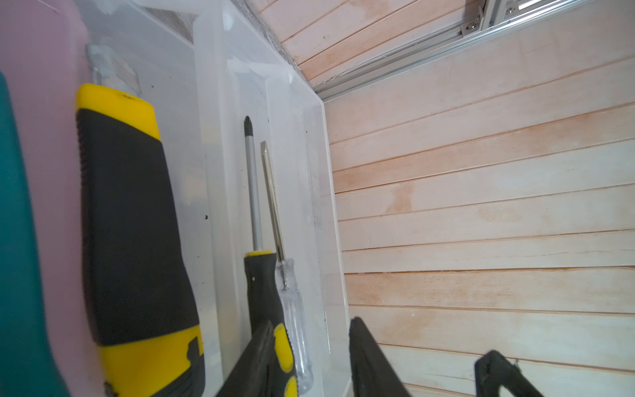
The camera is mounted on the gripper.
Q: For alignment with the screwdriver near column 263, row 298, would you move the gripper left or right?
A: Hmm, left.
Q: How far does the hand need to go straight ahead to be even with the screwdriver near column 263, row 298?
A: 6 millimetres forward.
Q: Up or down from the gripper's aim in the wrist cam: how far to the screwdriver near column 263, row 298?
A: A correction of 13 millimetres up.
